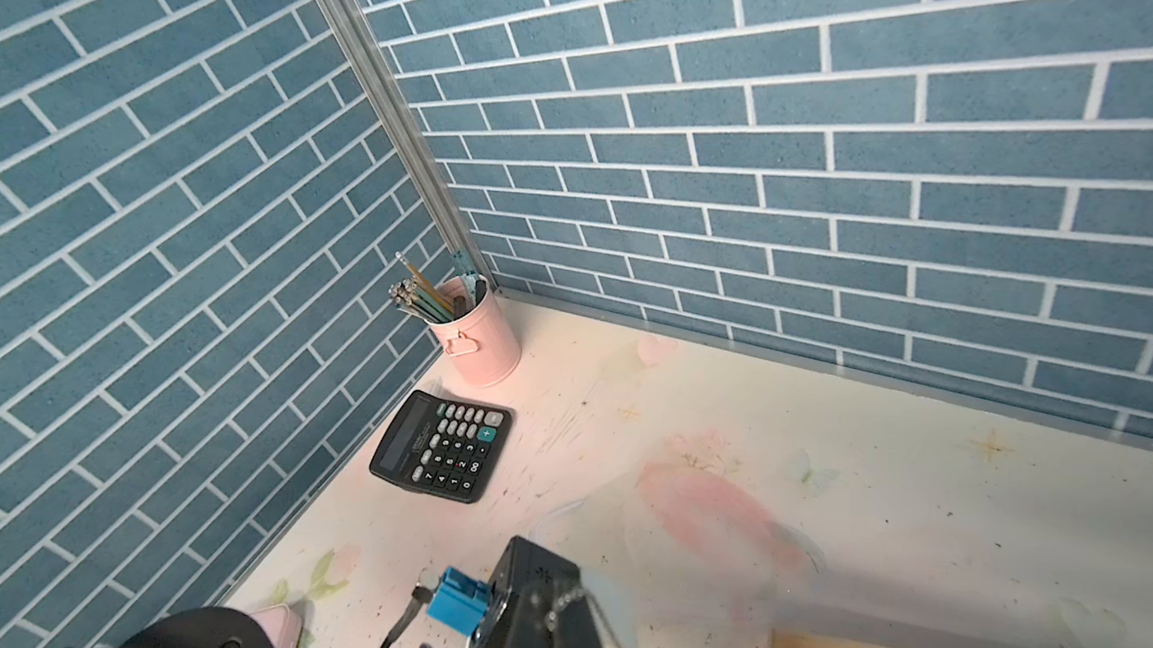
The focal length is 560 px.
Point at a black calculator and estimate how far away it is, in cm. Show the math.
Location: (436, 454)
Edges: (428, 493), (450, 399)
Size in pixels = sqrt((450 - 428)^2 + (493 - 399)^2) = 97 px
Actual size ≈ 11.4 cm
Distance = focal length * actual size / size in pixels = 560 * 11.4 / 97 = 65.8 cm
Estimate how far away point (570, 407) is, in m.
0.69
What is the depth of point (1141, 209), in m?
0.37
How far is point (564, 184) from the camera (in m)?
0.69
